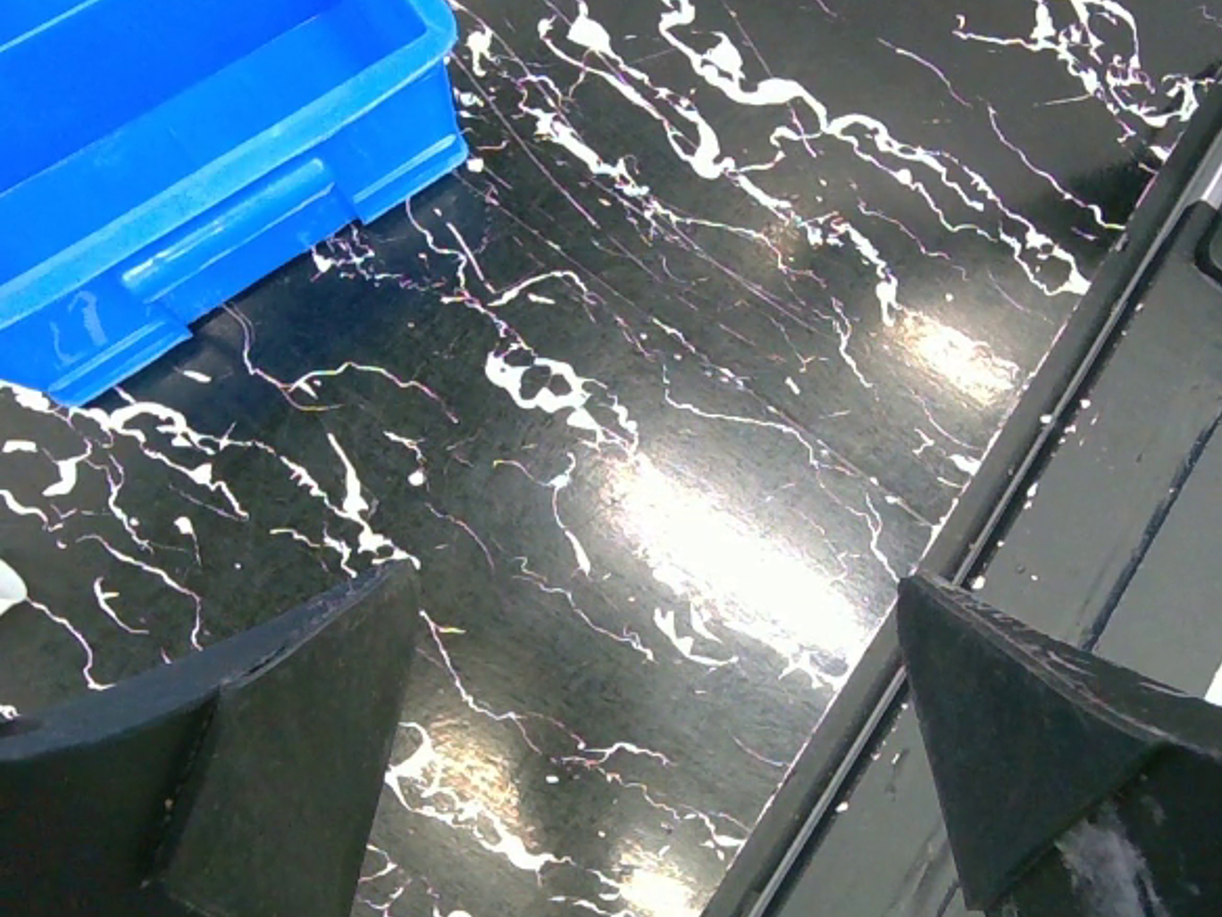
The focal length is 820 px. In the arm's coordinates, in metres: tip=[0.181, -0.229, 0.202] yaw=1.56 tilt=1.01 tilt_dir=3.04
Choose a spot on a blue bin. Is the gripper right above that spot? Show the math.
Blue bin: at (206, 120)
Where the gripper would land: (599, 591)
Offset right in the picture ≈ -0.165 m
Offset up in the picture ≈ 0.189 m
Picture right, in the arm's axes = (cos(yaw), sin(yaw)) = (cos(1.56), sin(1.56)) = (0.011, 1.000)
Picture up, in the arm's axes = (-sin(yaw), cos(yaw)) = (-1.000, 0.011)
Move = offset right · picture right + offset up · picture up = -0.165 · (0.011, 1.000) + 0.189 · (-1.000, 0.011) = (-0.191, -0.163) m
Goal = tip + move = (0.181, -0.229) + (-0.191, -0.163) = (-0.010, -0.392) m
Distance to move = √((-0.191)² + (-0.163)²) = 0.251 m
Lined up (within 0.02 m)? 0.251 ≥ 0.02, so no
